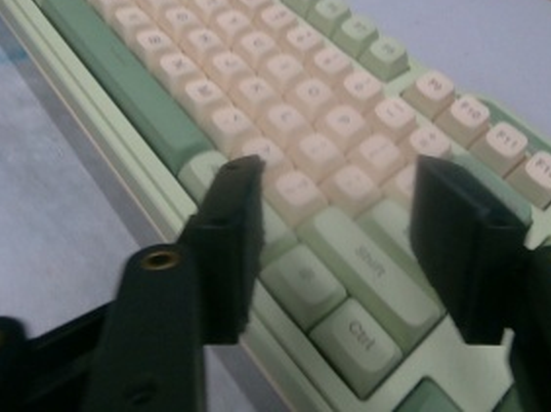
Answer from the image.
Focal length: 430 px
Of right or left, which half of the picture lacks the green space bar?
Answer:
Right
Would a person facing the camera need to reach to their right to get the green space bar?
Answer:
Yes
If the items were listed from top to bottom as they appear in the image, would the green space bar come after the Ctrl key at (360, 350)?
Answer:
No
